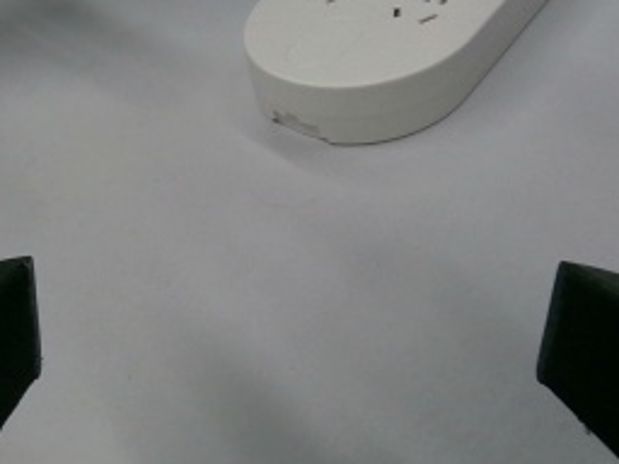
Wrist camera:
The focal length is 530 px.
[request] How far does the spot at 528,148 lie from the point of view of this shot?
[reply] Roughly 8.1 in.
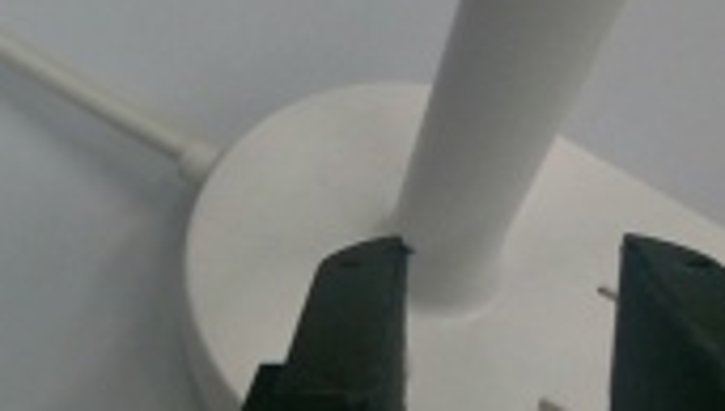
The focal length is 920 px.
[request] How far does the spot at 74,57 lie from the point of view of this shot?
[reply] Roughly 9.8 in.
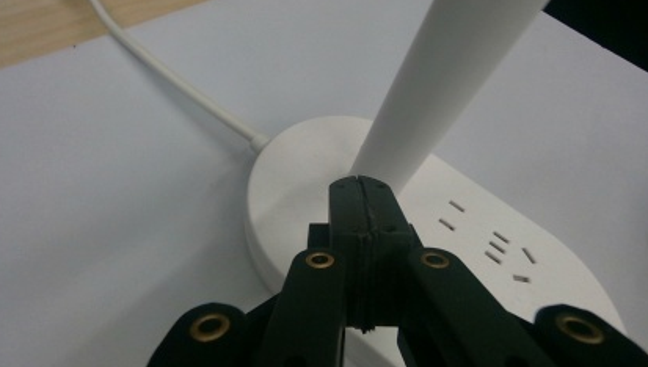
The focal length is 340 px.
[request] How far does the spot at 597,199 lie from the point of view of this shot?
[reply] Roughly 8.9 in.
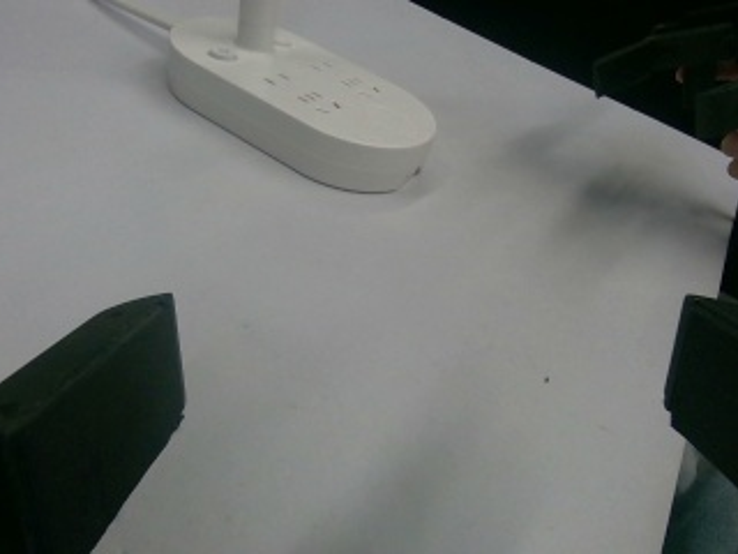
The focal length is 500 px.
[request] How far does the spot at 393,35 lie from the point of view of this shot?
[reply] Roughly 19.6 in.
